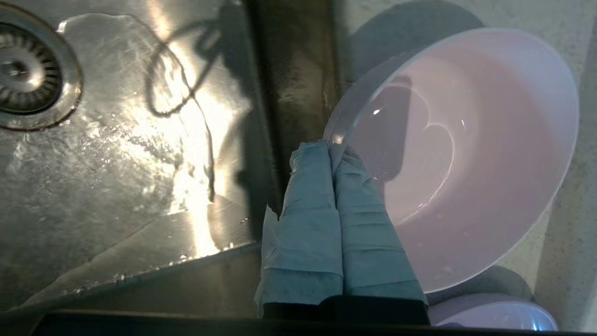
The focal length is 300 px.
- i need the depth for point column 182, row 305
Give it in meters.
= 0.380
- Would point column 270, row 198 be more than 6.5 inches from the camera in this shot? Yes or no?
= Yes.
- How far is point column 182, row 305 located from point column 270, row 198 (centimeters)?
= 17.7
